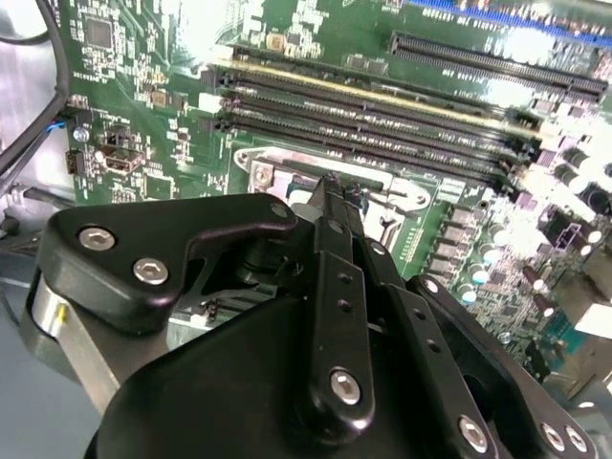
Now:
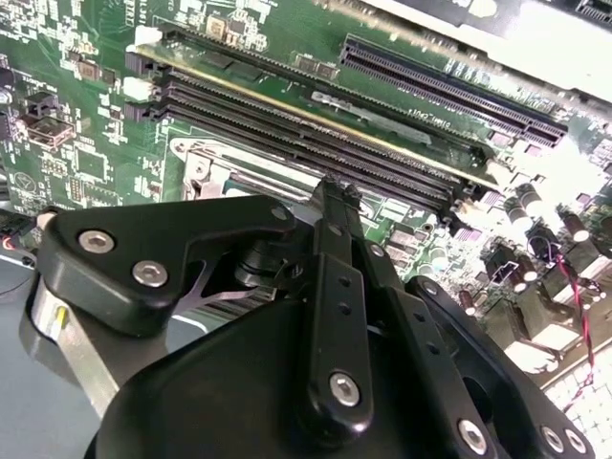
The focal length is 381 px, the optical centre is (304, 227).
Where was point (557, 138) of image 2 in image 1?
[599, 93]
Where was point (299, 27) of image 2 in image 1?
[349, 31]
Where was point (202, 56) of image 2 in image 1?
[270, 63]
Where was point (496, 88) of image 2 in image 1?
[535, 58]
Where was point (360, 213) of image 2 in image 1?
[416, 200]
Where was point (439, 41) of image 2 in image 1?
[477, 22]
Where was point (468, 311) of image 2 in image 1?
[535, 285]
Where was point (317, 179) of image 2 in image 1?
[373, 171]
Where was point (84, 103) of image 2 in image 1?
[154, 130]
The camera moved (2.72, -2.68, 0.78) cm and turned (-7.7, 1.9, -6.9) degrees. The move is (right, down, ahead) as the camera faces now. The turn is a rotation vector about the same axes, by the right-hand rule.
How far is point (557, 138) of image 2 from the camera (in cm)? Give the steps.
Same point in image 1: (599, 93)
Lens distortion: small
With the camera's turn undone = (599, 93) rotated by (7.7, -1.9, 6.9) degrees = (611, 75)
Shift in y = 75 - 138 = -63 px
Pixels from centre = 75 - 227 = -152 px
Depth = (focal length · move down - pixels from centre · move ahead) / shift = (381 · (-2.68) - (-152) · 0.78) / (-63) = (-1021.08 - (-118.56)) / (-63) = -902.52 / (-63) = 14.3 cm
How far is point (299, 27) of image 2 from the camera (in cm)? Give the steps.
Same point in image 1: (349, 31)
Lens distortion: small
With the camera's turn undone = (349, 31) rotated by (7.7, -1.9, 6.9) degrees = (368, -31)
Shift in x = 368 - 299 = 69 px
Pixels from centre = 368 - 304 = 64 px
Depth = (focal length · move right - pixels from centre · move ahead) / shift = (381 · 2.72 - 64 · 0.78) / 69 = (1036.32 - 49.92) / 69 = 986.4 / 69 = 14.3 cm
